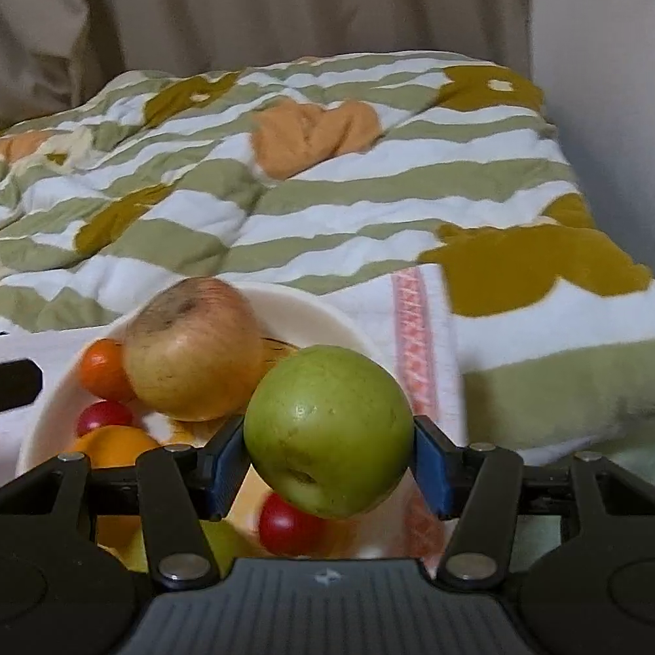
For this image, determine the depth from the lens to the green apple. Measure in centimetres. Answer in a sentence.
Its depth is about 11.4 centimeters.
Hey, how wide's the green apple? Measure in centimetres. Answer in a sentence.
My estimate is 4.4 centimeters.
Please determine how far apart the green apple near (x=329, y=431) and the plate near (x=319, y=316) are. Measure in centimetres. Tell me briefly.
About 14.2 centimeters, straight-line.
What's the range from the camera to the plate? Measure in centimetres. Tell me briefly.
25.3 centimeters from the camera.
